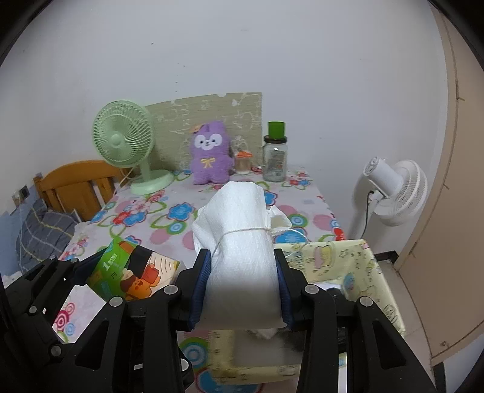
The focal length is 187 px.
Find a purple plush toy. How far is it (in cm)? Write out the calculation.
Position in the image: (210, 154)
Endpoints: (191, 153), (231, 152)
Apparent size = sqrt((231 - 191)^2 + (153 - 152)^2) = 40 px
Physical size: about 13.2 cm
Depth = focal length * physical size / apparent size = 187 * 13.2 / 40 = 61.7 cm
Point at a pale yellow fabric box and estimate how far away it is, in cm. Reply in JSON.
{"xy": [347, 266], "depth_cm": 23.6}
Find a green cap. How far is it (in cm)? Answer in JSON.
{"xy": [276, 129], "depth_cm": 50.5}
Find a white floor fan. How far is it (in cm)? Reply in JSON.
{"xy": [392, 191], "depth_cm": 52.7}
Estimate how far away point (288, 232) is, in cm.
39.0
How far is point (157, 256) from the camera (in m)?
0.121
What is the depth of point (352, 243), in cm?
22.0
